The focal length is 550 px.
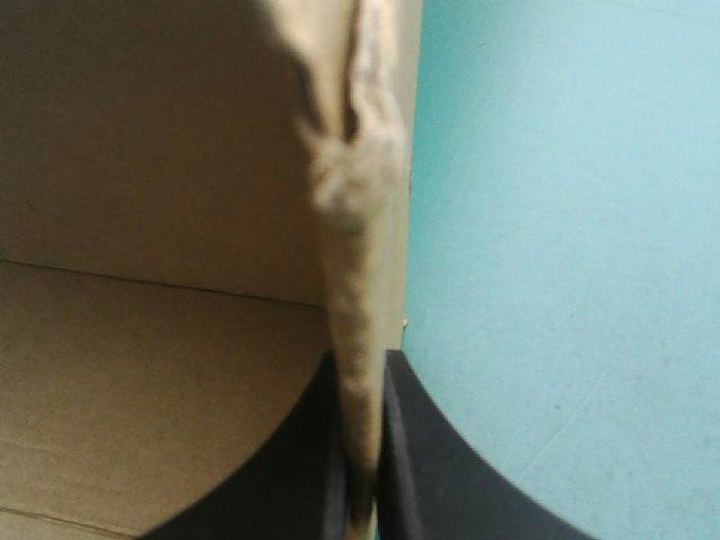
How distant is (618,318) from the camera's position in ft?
0.754

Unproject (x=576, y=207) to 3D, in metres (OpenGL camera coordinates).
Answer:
(0.102, 0.017, -0.262)

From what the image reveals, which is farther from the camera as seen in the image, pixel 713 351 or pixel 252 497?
pixel 713 351

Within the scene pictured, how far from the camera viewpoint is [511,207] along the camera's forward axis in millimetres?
265

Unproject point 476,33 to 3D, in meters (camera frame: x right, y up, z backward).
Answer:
(0.071, 0.128, -0.339)

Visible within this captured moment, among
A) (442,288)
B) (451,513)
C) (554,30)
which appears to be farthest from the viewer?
(554,30)

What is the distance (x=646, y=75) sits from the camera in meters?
0.306

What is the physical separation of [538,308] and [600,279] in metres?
0.031

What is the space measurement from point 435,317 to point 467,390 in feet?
0.109

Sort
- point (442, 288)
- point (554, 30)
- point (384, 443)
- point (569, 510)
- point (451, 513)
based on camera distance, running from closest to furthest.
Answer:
point (451, 513) → point (384, 443) → point (569, 510) → point (442, 288) → point (554, 30)

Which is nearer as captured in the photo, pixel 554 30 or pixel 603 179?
pixel 603 179

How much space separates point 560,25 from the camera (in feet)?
1.105

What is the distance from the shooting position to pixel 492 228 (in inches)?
10.20

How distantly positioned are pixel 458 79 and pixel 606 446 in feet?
0.672

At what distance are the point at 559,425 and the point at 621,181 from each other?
4.91 inches

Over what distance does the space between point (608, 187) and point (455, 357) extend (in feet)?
0.378

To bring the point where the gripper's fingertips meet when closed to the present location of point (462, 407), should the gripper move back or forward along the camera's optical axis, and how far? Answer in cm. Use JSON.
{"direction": "forward", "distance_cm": 9.3}

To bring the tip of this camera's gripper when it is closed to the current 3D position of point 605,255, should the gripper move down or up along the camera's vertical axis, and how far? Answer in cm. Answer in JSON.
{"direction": "up", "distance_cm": 2.7}

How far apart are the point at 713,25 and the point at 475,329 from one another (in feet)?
0.804

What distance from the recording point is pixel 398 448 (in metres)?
0.081

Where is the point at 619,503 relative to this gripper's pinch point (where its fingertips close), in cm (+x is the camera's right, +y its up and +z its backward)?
(8.9, -5.7, -7.1)

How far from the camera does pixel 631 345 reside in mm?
223

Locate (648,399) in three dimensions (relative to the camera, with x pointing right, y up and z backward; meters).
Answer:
(0.109, -0.059, -0.211)

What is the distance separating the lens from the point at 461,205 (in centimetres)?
26.8

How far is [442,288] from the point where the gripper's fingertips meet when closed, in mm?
128

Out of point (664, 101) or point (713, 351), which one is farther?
point (664, 101)

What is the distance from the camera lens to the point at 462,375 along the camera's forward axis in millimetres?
223
